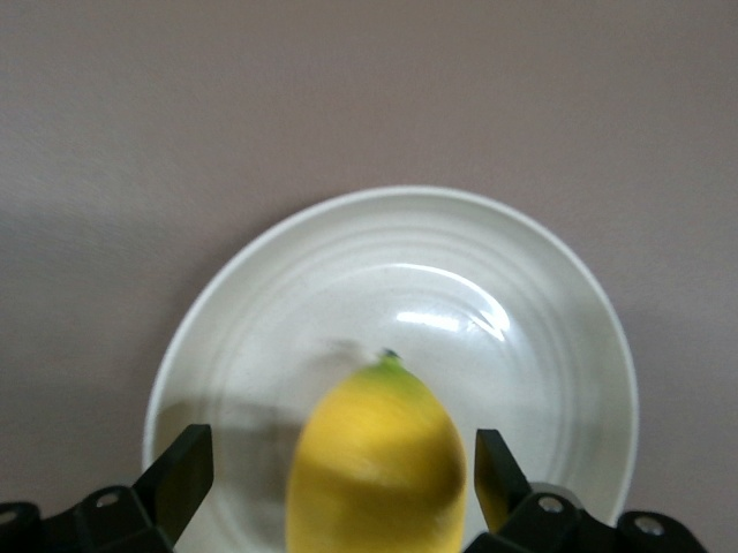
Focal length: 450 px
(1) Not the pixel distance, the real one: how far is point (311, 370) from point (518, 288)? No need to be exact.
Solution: ~9 cm
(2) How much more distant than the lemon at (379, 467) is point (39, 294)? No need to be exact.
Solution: ~3 cm
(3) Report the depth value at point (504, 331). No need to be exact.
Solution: ~19 cm
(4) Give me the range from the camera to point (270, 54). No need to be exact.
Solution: ~18 cm
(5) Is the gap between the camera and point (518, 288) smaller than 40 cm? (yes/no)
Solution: Yes
